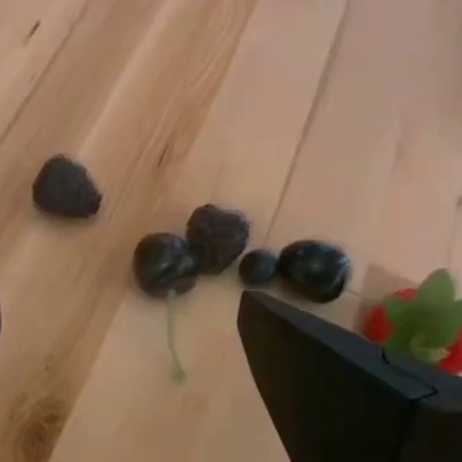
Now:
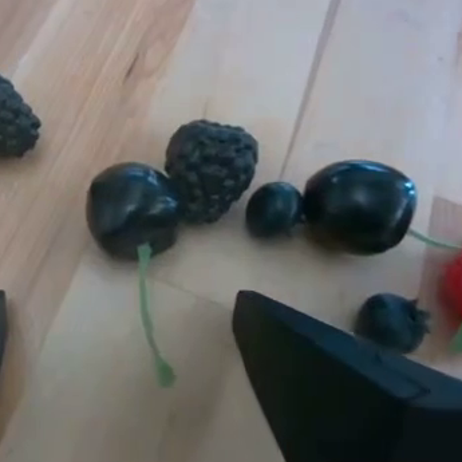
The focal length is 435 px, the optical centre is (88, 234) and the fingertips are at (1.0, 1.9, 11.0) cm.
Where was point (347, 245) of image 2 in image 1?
[305, 296]
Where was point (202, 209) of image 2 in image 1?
[211, 265]
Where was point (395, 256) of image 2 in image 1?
[337, 304]
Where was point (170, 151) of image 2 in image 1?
[191, 224]
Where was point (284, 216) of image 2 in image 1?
[264, 273]
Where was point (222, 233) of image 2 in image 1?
[224, 280]
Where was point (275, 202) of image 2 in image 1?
[258, 265]
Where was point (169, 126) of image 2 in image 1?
[189, 199]
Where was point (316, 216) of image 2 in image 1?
[286, 275]
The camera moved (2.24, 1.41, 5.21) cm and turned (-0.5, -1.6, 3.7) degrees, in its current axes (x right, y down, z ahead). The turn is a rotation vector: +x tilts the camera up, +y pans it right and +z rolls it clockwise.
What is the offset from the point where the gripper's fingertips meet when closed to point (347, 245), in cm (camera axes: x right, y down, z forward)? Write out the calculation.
Match in image 1: (305, 296)
Lens distortion: small
Corrected for the turn = (305, 296) rotated by (0.5, 1.6, -3.7) degrees = (324, 278)
Disparity in y = 278 - 245 = 33 px
Pixels from centre = 278 - 234 = 44 px
Depth = (focal length × move down - pixels from centre × move ahead) / disparity = (435 × 1.41 - 44 × 5.21) / 33 = (613.35 - 229.24) / 33 = 384.11 / 33 = 11.6 cm
Right of the camera = (x - centre x) × depth / focal length = (347 - 88) × 11.6 / 435 = 6.9 cm
Down from the camera = (y - centre y) × depth / focal length = (245 - 234) × 11.6 / 435 = 0.3 cm
From the fingertips = (right, down, depth) - fingertips = (6.9, 0.3, 11.6) - (1.0, 1.9, 11.0) = (5.9, -1.6, 0.6) cm
Would closing now pinch that exact spot? no
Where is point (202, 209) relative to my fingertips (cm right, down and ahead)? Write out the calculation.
Match in image 1: (211, 265)
Lens distortion: small
Corrected for the turn = (211, 265) rotated by (0.5, 1.6, -3.7) degrees = (226, 253)
Disparity in y = 253 - 209 = 44 px
Pixels from centre = 253 - 234 = 19 px
Depth = (focal length × move down - pixels from centre × move ahead) / disparity = (435 × 1.41 - 19 × 5.21) / 44 = (613.35 - 98.99) / 44 = 514.36 / 44 = 11.7 cm
Right of the camera = (x - centre x) × depth / focal length = (202 - 88) × 11.7 / 435 = 3.1 cm
Down from the camera = (y - centre y) × depth / focal length = (209 - 234) × 11.7 / 435 = -0.7 cm
From the fingertips = (right, down, depth) - fingertips = (3.1, -0.7, 11.7) - (1.0, 1.9, 11.0) = (2.1, -2.6, 0.7) cm
Would closing now pinch that exact spot? no
